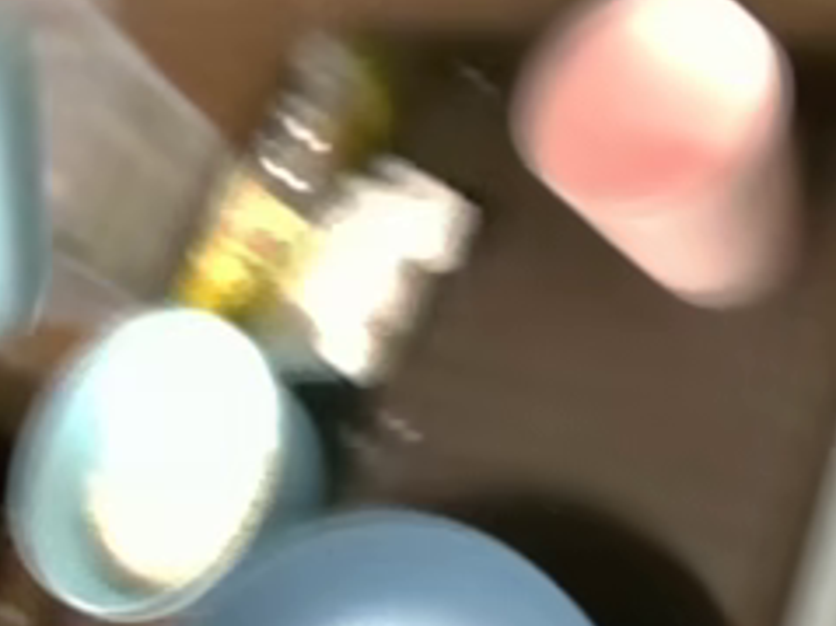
(1) Teleop here, how wide is the pale pink cup so I can set the jaws?
Solution: 72mm
(2) Tell me the actual length of the pale pink cup.
Solution: 106mm
(3) Depth to the pale pink cup, please.
Solution: 364mm
